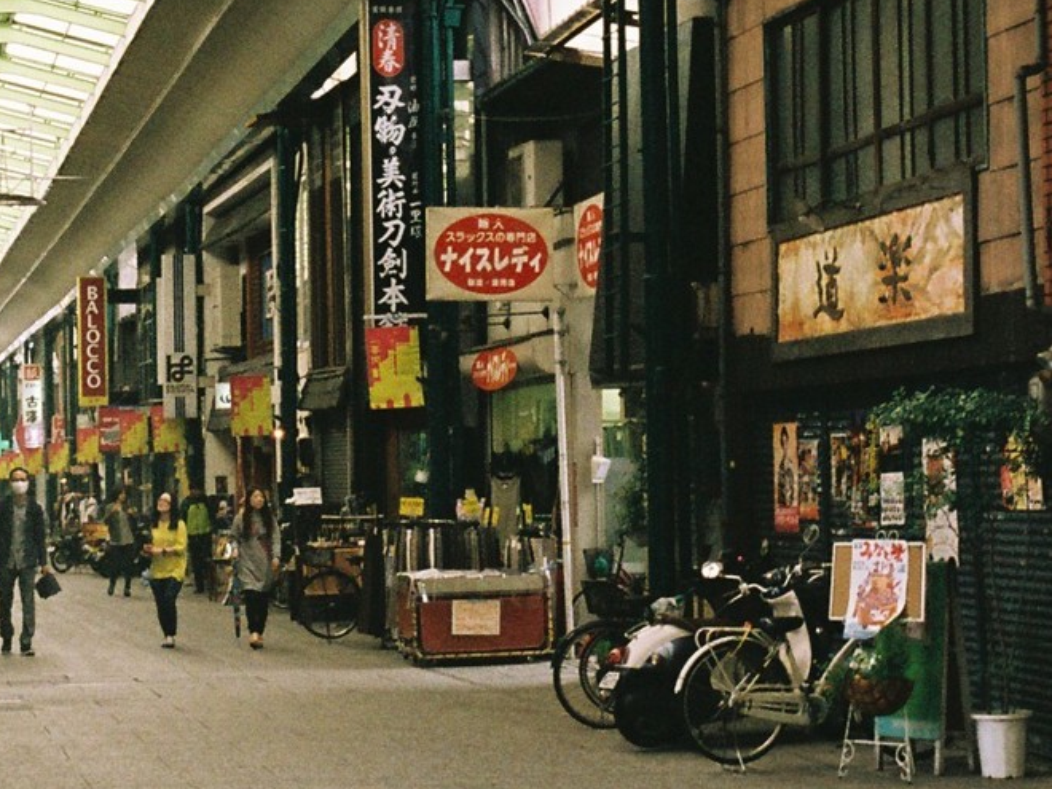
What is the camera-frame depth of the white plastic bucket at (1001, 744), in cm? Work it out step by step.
Opposite edges: (1001, 712), (1001, 780)
True size across the view ≈ 35.5 cm
Size in the image = 780 - 712 = 68 px
Focal length ≈ 2210 px
Distance = focal length × true size / size in the image = 2210 × 35.5 / 68 = 1153.8 cm
